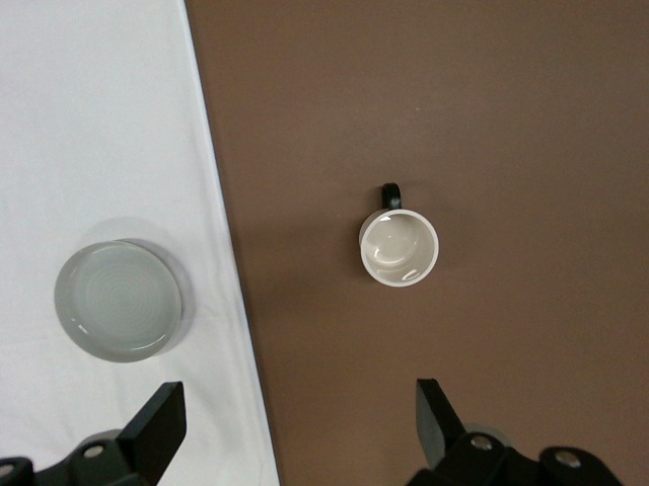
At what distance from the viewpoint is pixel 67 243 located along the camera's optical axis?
564 mm

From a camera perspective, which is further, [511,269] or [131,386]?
[131,386]

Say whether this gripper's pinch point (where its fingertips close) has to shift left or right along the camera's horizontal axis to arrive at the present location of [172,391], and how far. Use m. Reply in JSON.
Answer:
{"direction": "left", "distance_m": 0.044}

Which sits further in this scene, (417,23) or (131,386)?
(131,386)

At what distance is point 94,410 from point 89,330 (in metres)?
0.135

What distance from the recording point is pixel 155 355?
23.33 inches

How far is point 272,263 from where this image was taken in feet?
1.857

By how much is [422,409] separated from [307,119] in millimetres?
457

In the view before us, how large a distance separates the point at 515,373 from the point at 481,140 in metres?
0.350

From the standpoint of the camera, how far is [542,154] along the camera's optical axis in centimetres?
53.2

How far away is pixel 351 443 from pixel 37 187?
1.974 ft

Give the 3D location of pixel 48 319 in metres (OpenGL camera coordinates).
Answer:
(-0.419, -0.113, -0.584)

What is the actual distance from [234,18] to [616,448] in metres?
0.843

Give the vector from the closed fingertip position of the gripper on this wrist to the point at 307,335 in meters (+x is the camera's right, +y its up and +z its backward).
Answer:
(-0.018, -0.076, -0.421)

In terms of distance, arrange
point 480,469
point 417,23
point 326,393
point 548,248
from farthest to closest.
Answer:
point 326,393, point 548,248, point 417,23, point 480,469

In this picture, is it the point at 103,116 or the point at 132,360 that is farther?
the point at 132,360

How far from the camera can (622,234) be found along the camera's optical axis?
1.802 ft

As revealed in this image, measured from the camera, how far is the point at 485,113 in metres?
0.525

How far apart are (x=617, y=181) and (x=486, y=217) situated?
0.184m

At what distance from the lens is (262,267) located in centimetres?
56.7

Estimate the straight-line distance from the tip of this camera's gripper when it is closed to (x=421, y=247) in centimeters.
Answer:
39.9

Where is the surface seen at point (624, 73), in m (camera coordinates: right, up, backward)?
(0.391, 0.226, -0.512)

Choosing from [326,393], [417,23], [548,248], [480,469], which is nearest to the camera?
[480,469]

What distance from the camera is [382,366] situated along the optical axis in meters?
0.591

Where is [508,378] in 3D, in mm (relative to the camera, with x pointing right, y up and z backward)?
(275, -203, -591)

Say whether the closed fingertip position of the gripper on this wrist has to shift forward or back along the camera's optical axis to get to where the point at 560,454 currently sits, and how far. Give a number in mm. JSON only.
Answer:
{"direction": "back", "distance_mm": 67}

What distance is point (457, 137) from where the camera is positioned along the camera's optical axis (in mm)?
531
